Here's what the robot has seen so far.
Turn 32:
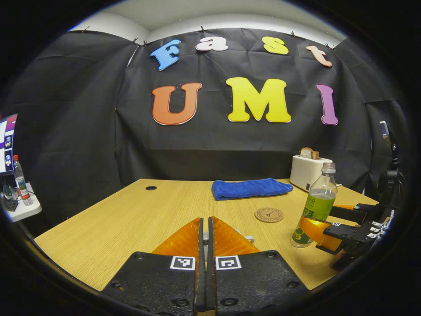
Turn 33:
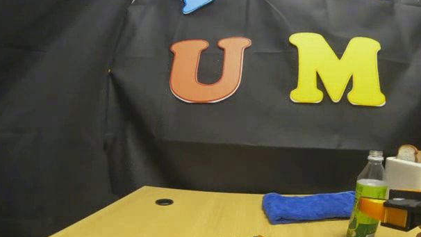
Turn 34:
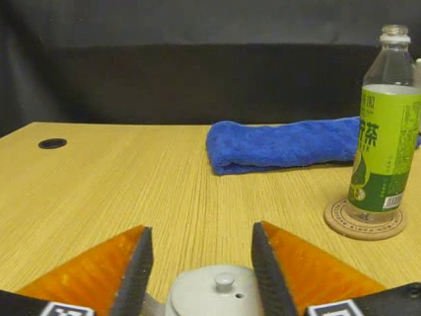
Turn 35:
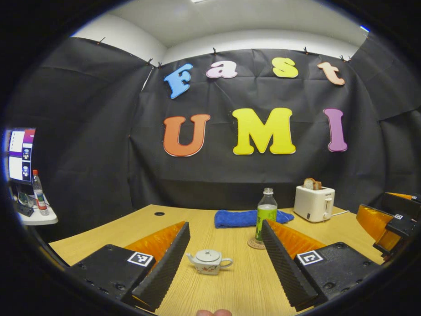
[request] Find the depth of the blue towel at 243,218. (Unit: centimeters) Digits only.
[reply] 56
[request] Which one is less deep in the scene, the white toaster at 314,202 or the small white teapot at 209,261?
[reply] small white teapot
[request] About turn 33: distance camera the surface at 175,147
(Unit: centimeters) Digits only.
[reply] 77
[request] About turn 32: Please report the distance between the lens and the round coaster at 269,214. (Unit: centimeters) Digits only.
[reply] 35
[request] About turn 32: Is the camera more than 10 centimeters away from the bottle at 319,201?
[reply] Yes
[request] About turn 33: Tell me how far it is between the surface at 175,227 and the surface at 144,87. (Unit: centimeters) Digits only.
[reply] 60
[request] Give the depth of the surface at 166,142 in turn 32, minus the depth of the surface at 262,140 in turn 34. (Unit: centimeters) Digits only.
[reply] 25
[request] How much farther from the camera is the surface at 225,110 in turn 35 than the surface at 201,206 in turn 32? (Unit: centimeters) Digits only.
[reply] 38
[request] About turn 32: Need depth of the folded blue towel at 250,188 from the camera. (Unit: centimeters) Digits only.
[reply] 53
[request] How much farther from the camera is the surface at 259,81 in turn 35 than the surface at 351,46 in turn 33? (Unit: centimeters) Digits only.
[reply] 13
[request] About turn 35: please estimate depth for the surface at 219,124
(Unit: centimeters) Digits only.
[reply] 82
